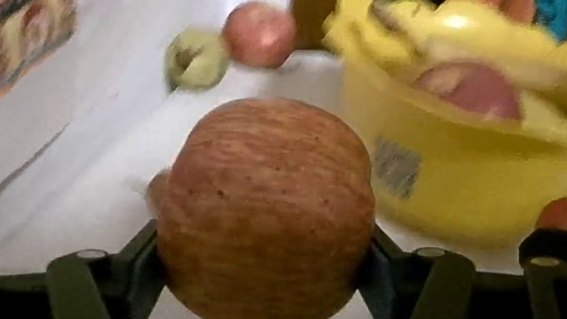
With respect to the yellow bowl near x=461, y=178, is the greenish fruit near x=198, y=60 on the right or the left as seen in the photo? -> Left.
quick depth q: does the greenish fruit near x=198, y=60 need to go farther from the cam or closer to the cam to get to the yellow bowl near x=461, y=178? -> Closer.
Looking at the gripper camera image, is the greenish fruit near x=198, y=60 narrower than 20 mm? Return a boolean. -> False
